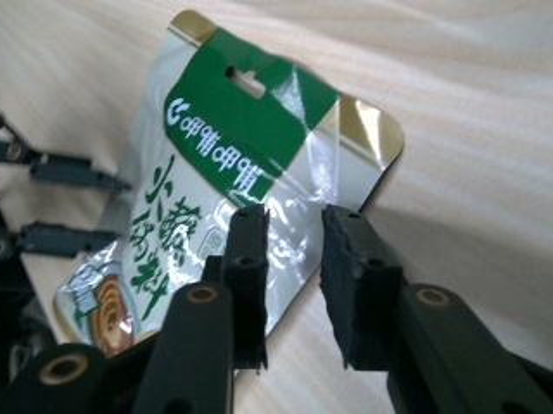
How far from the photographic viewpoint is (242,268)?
0.227 ft

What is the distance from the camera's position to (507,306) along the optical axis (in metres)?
0.088

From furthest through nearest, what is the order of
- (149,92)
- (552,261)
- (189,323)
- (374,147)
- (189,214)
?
(149,92), (189,214), (374,147), (552,261), (189,323)

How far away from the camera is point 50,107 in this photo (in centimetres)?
27.0

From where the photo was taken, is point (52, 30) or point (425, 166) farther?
point (52, 30)

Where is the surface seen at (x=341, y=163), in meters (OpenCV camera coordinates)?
(0.019, -0.013, 0.113)

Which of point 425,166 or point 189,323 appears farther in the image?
point 425,166

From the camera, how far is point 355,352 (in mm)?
73

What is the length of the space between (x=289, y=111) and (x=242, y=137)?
19 mm

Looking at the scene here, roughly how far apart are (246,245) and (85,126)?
0.652ft

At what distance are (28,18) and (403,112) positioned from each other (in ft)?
1.195

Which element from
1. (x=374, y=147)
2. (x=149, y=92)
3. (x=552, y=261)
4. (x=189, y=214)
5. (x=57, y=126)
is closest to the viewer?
(x=552, y=261)

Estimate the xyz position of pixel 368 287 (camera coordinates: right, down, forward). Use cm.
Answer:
(1.6, 1.4, 6.8)

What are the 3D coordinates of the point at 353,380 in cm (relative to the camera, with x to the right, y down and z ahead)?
(2.2, 5.0, 10.8)

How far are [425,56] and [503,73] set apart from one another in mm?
20

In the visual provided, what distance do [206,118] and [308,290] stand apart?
2.95 inches

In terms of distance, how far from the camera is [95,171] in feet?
0.540

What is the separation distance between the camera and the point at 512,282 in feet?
0.286

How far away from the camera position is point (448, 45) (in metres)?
0.099

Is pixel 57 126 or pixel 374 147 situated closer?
pixel 374 147

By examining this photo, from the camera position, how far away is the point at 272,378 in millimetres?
126

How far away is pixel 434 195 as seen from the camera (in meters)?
0.099

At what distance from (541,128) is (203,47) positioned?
0.406ft
